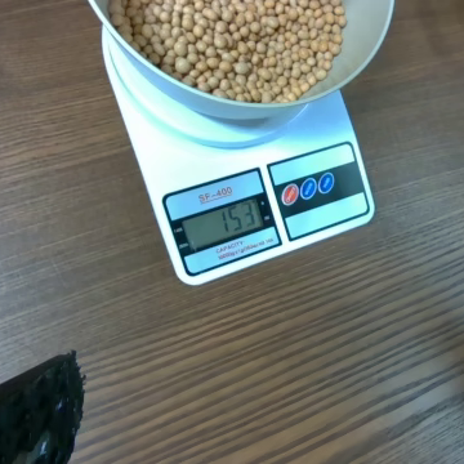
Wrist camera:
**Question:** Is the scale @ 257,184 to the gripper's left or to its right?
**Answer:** left

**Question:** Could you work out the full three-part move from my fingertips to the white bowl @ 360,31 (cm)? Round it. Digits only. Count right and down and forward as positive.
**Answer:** (+4, -7, +21)

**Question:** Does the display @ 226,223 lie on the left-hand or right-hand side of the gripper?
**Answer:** left

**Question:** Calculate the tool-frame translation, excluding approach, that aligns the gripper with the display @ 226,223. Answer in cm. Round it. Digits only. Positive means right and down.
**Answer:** (-4, +5)

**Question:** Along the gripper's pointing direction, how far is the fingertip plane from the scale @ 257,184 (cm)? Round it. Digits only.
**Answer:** 20

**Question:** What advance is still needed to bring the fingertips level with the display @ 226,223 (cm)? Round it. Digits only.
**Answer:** 18

